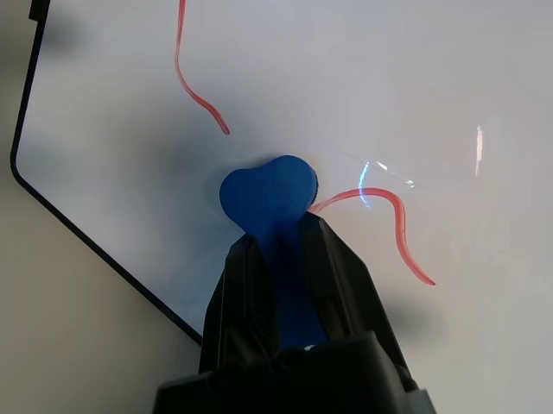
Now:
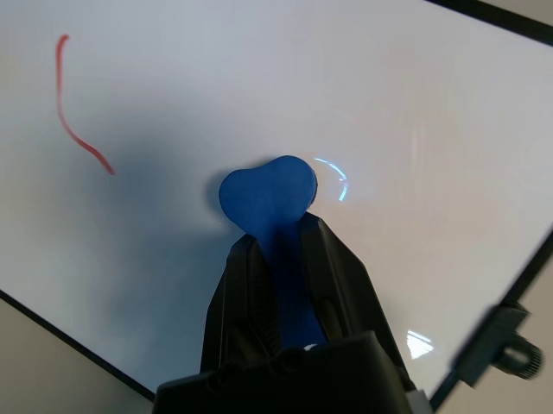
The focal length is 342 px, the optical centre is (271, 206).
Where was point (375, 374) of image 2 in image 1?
on the gripper
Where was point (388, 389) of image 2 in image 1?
on the gripper
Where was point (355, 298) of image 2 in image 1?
on the gripper
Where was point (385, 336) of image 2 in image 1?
on the gripper
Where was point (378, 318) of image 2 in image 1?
on the gripper
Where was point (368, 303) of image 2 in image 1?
on the gripper
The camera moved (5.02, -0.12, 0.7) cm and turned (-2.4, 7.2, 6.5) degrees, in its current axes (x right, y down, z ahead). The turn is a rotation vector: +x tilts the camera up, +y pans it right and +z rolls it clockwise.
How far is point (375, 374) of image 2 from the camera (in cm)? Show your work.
Same point in image 1: it moves with the camera, so can't triangulate
Depth by eye ~ 6.0 cm
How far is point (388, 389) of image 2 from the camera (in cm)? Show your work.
Same point in image 1: it moves with the camera, so can't triangulate
Depth by eye ~ 5.7 cm
